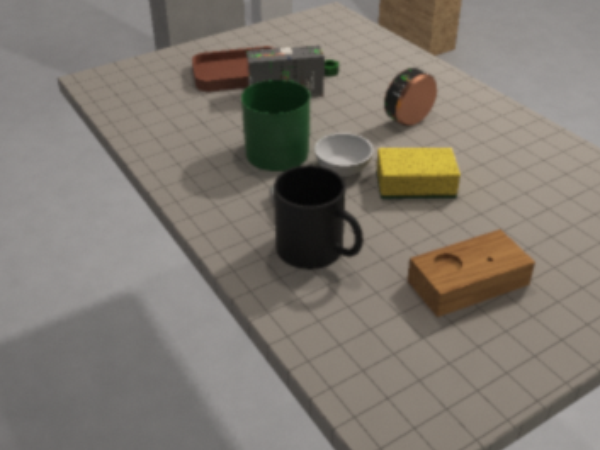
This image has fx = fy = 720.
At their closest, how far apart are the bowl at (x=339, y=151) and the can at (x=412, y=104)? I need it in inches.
Roughly 3.2 in.
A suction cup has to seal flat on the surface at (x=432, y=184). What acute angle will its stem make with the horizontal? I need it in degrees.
Roughly 2 deg.
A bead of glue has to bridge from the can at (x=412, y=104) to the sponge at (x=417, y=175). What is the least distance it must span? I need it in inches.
Roughly 3.8 in.
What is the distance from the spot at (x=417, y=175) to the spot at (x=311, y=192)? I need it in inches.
Roughly 5.9 in.
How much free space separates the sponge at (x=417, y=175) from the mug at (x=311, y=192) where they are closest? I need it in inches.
Roughly 3.7 in.
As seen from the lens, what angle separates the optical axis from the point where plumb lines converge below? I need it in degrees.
Roughly 50 deg.
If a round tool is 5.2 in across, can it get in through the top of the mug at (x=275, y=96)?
Nope.
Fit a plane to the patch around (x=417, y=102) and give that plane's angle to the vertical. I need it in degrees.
Roughly 0 deg.
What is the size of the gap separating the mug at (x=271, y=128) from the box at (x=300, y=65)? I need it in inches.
Roughly 2.8 in.
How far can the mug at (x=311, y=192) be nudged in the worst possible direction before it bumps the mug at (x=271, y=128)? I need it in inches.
Roughly 4.7 in.
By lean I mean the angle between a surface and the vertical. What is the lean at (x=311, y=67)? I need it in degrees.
Roughly 1 deg.
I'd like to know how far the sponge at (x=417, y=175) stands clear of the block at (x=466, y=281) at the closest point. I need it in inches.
Roughly 4.2 in.
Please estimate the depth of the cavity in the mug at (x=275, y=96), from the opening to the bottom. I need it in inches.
Roughly 3.7 in.
